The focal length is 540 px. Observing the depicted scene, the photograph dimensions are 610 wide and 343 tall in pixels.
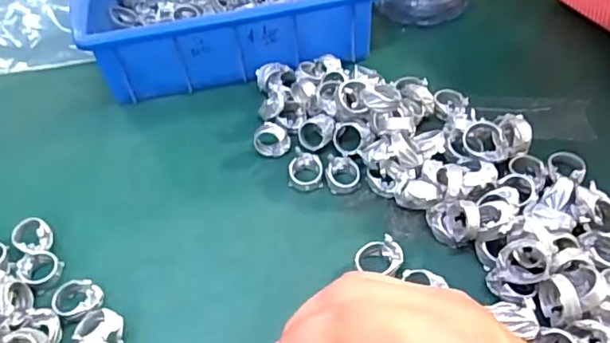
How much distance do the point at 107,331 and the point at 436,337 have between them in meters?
0.205

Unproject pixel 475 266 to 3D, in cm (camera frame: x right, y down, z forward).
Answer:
(10.5, 5.8, 33.3)

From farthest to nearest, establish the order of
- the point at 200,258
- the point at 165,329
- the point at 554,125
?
the point at 554,125
the point at 200,258
the point at 165,329

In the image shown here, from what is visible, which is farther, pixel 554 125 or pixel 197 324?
pixel 554 125

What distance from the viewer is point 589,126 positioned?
0.399m

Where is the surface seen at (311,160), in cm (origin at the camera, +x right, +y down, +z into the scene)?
(0.5, -0.8, 39.0)

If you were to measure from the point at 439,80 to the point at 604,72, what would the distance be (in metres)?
0.129

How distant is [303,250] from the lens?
0.352 metres

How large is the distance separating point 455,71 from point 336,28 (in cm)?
11.0

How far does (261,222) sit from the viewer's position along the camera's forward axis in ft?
1.214

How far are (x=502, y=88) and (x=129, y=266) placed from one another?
315 mm

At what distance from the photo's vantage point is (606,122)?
1.311ft

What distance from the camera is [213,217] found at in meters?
0.376

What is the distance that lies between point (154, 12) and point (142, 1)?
36mm

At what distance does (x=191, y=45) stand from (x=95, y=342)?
23.0 cm

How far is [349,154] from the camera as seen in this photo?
0.390 metres

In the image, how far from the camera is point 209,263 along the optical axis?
0.352 meters

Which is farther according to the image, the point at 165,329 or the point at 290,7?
the point at 290,7

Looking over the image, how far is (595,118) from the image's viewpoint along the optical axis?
40.3 centimetres

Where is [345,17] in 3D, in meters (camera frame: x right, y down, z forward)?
(0.032, -0.121, 0.425)

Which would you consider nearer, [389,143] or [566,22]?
[389,143]

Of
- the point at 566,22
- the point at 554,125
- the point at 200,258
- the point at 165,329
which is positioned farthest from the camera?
the point at 566,22

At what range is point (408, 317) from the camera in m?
0.191
